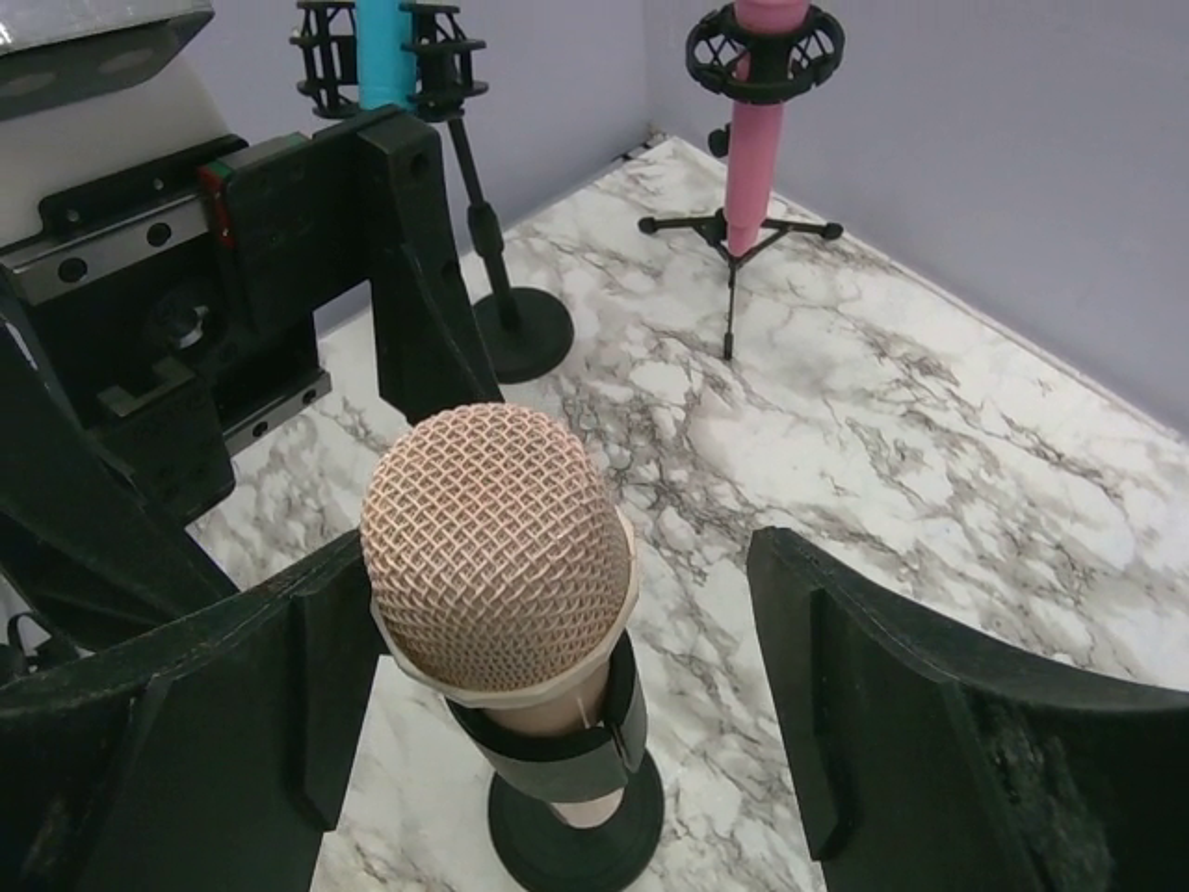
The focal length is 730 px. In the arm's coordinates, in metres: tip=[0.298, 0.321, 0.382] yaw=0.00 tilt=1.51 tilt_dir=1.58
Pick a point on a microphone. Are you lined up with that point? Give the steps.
Microphone: at (496, 539)
Where the gripper would land if lowered vertically: (643, 832)
Error right in the picture ≈ -0.007 m
Error up in the picture ≈ -0.017 m (measured parallel to the ground, though from here the point appears above the landing spot)
Picture right, in the arm's axes = (cos(yaw), sin(yaw)) = (cos(0.00), sin(0.00)) = (1.000, 0.000)
Picture up, in the arm's axes = (-sin(yaw), cos(yaw)) = (0.000, 1.000)
Move = error right * picture right + error up * picture up = -0.007 * (1.000, 0.000) + (-0.017) * (0.000, 1.000) = (-0.007, -0.017) m
Goal = tip + move = (0.298, 0.321) + (-0.007, -0.017) = (0.291, 0.304) m
Length of the move = sqrt((-0.007)^2 + (-0.017)^2) = 0.018 m
Lined up (within 0.02 m)? 0.018 < 0.02, so yes
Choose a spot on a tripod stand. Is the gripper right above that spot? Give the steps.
Tripod stand: at (757, 69)
Where the gripper would land if lowered vertically: (643, 832)
Error right in the picture ≈ 0.095 m
Error up in the picture ≈ 0.370 m
Picture right, in the arm's axes = (cos(yaw), sin(yaw)) = (cos(0.00), sin(0.00)) = (1.000, 0.000)
Picture up, in the arm's axes = (-sin(yaw), cos(yaw)) = (0.000, 1.000)
Move = error right * picture right + error up * picture up = 0.095 * (1.000, 0.000) + 0.370 * (0.000, 1.000) = (0.095, 0.370) m
Goal = tip + move = (0.298, 0.321) + (0.095, 0.370) = (0.393, 0.691) m
Length of the move = sqrt(0.095^2 + 0.370^2) = 0.382 m
Lined up (within 0.02 m)? 0.382 >= 0.02, so no
